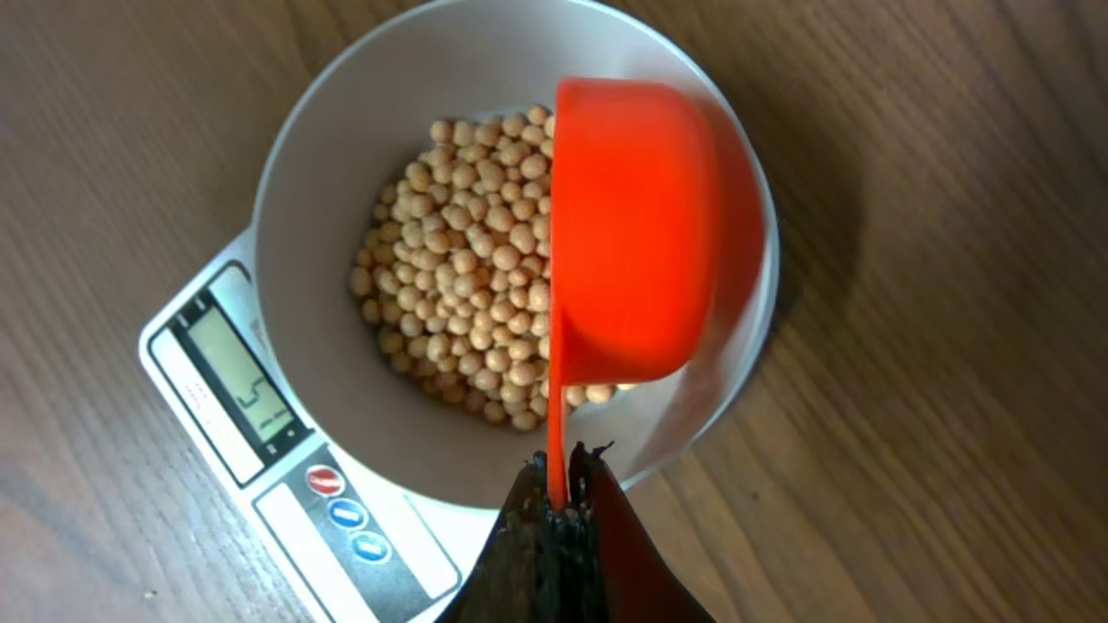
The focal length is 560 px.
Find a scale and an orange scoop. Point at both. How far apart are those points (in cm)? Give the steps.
Scale: at (374, 547), depth ~ 19.8 cm
Orange scoop: at (636, 170), depth ~ 10.1 cm
Offset in the image plane ~ 13.4 cm
Depth offset = 19.8 - 10.1 = 9.7 cm
Straight-line distance = sqrt(offset in the image plane**2 + depth offset**2) = sqrt(13.4**2 + 9.7**2) = 16.5 cm
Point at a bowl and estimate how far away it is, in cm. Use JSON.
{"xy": [471, 57], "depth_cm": 13.7}
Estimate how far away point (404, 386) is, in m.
0.16
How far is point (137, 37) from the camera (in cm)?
22.5
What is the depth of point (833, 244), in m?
0.20
